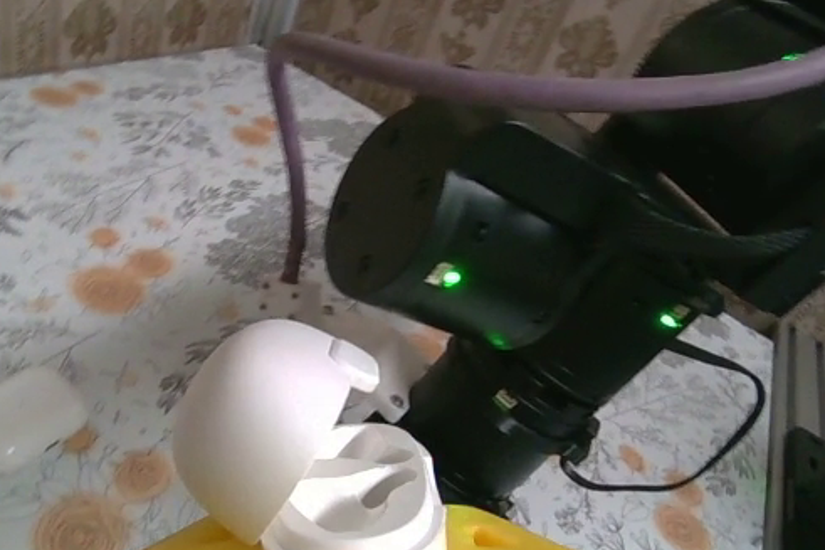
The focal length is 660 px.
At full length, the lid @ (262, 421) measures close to 2.4 centimeters.
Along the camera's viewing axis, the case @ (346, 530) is 6.9 centimeters out.
